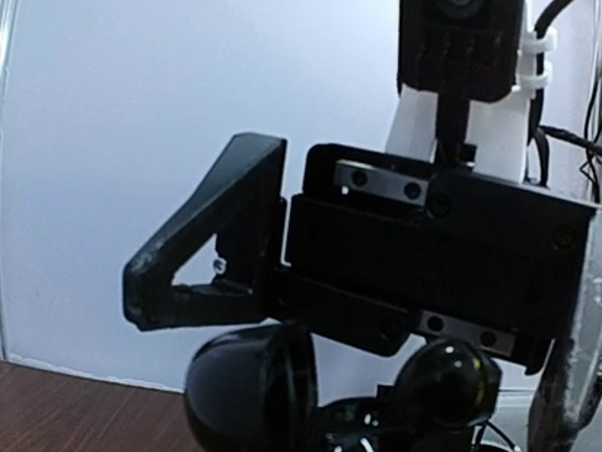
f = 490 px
[request] What's the depth of point <416, 75> in this frame? Use cm.
[reply] Roughly 13.7 centimeters
[request] Measure point <384, 341> to point <5, 86>, straight line. Use cm.
[reply] Roughly 87.1 centimeters
[request] How far is point <384, 341> from where the picture was taken? Use cm.
[reply] Roughly 15.9 centimeters
